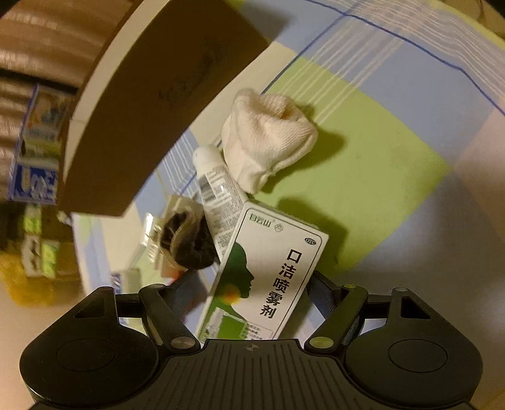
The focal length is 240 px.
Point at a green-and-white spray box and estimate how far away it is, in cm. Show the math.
Location: (269, 272)
Edge pixels: (220, 268), (298, 299)
Apparent span = √((298 − 220)² + (299 − 268)²) = 84 px
True span ≈ 5.6 cm
Distance = focal length × true span / apparent span = 240 × 5.6 / 84 = 16.0 cm
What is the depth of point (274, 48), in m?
0.206
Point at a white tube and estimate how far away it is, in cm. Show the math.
Location: (215, 186)
Edge pixels: (203, 205), (246, 195)
Apparent span = √((246 − 203)² + (205 − 195)²) = 44 px
True span ≈ 4.0 cm
Distance = focal length × true span / apparent span = 240 × 4.0 / 44 = 21.8 cm
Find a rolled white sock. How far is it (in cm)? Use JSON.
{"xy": [265, 139], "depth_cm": 14.4}
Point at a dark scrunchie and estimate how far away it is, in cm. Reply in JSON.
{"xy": [187, 243], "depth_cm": 18.7}
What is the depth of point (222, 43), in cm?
18.7
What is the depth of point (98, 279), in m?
0.424
